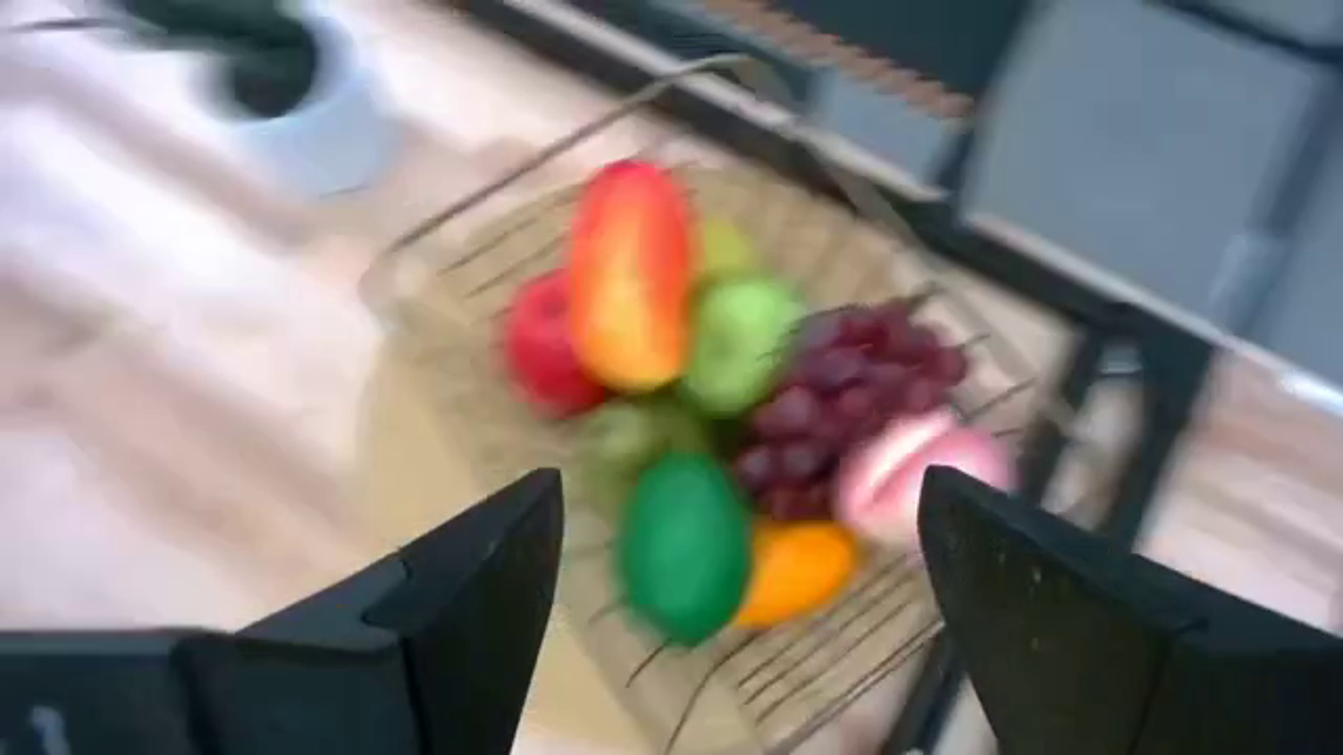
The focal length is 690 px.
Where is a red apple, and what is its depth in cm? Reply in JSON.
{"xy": [542, 349], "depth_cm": 35.5}
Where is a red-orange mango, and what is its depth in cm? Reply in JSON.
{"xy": [628, 240], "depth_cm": 32.1}
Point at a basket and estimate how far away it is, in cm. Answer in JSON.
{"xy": [431, 248], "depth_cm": 45.8}
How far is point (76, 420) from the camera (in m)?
0.421
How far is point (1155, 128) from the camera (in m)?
0.486
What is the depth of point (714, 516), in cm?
30.1
